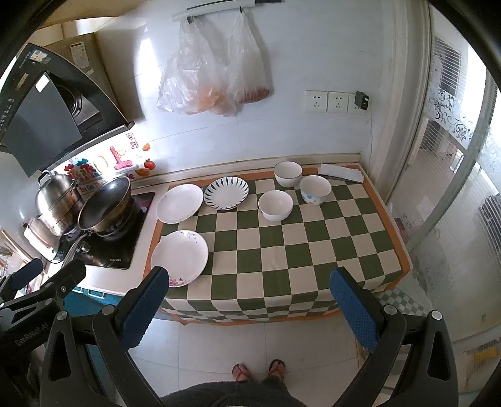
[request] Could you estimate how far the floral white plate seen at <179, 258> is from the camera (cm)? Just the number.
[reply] 57.9
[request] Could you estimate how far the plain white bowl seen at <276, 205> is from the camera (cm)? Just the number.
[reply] 65.5
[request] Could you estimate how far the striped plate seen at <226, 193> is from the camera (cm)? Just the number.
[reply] 75.0
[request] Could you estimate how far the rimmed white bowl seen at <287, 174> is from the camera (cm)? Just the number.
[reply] 74.9
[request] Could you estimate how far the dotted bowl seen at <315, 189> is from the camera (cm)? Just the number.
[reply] 66.6
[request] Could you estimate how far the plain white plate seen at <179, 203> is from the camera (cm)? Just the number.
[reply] 75.0
